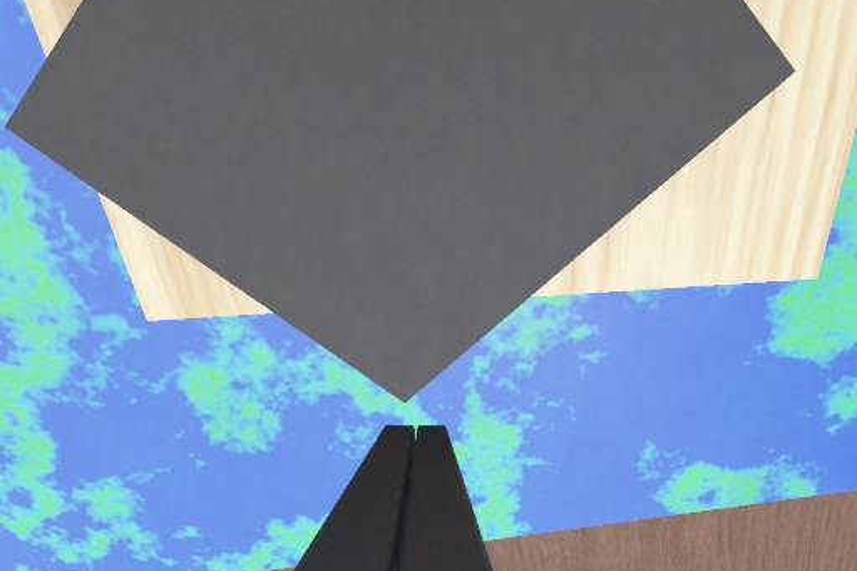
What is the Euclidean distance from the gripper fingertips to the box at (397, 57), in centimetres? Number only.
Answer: 11.4
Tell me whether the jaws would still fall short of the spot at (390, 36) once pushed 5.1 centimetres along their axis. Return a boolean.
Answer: True
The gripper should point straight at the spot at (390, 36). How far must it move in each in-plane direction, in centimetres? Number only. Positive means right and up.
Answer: (-1.3, 6.2)
